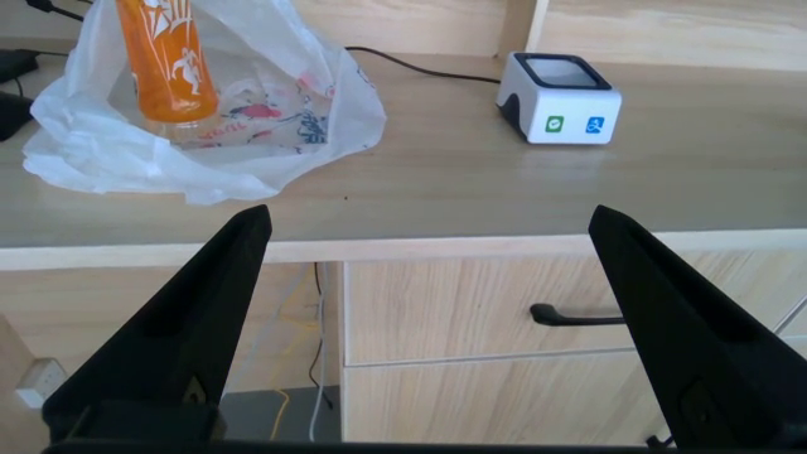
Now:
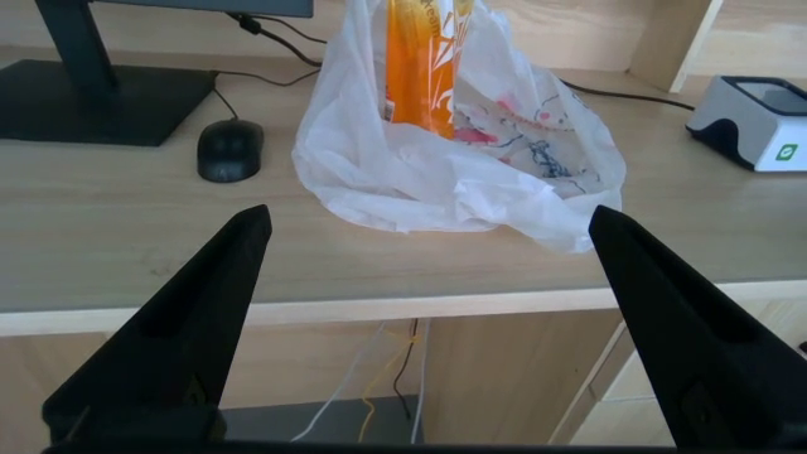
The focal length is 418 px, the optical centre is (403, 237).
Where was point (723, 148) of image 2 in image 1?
[514, 122]
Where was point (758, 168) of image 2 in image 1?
[531, 140]
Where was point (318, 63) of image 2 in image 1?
hidden
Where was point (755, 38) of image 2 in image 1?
[620, 24]
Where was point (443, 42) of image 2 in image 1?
[150, 11]
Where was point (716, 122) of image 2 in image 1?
[510, 98]
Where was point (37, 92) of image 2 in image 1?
out of view
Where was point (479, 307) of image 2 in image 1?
[125, 258]
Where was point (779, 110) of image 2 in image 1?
[547, 83]
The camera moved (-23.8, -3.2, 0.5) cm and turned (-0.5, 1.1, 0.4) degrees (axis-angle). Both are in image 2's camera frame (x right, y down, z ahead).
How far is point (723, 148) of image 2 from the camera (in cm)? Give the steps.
Same point in image 1: (514, 122)
Lens distortion: small
Without the rotation = (514, 122) rotated by (0.5, -1.1, -0.4) degrees = (505, 118)
Shift in x = 505 - 723 = -218 px
Pixels from centre = 505 - 403 = 102 px
Depth = (focal length · move right - pixels from centre · move ahead) / shift = (418 · (-23.8) - 102 · 0.5) / (-218) = (-9948.4 - 51) / (-218) = -9999.4 / (-218) = 45.9 cm
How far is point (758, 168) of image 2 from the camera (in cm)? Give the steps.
Same point in image 1: (531, 140)
Lens distortion: small
Without the rotation = (531, 140) rotated by (0.5, -1.1, -0.4) degrees = (522, 136)
Shift in x = 522 - 758 = -236 px
Pixels from centre = 522 - 403 = 119 px
Depth = (focal length · move right - pixels from centre · move ahead) / shift = (418 · (-23.8) - 119 · 0.5) / (-236) = (-9948.4 - 59.5) / (-236) = -10007.9 / (-236) = 42.4 cm
